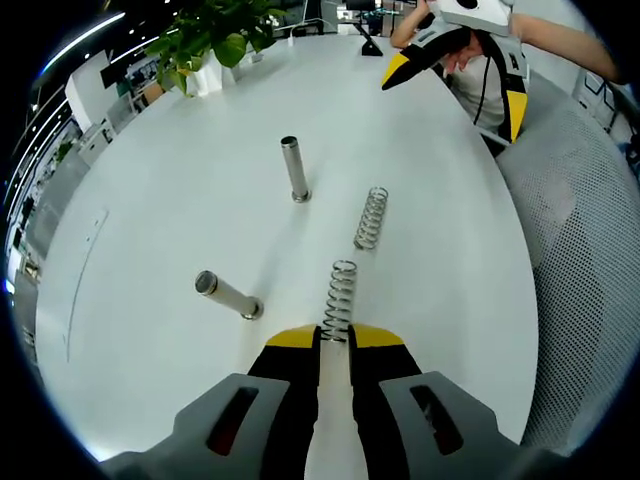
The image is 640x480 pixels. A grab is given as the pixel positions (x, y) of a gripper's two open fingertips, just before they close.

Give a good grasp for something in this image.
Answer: [[338, 207], [407, 225]]

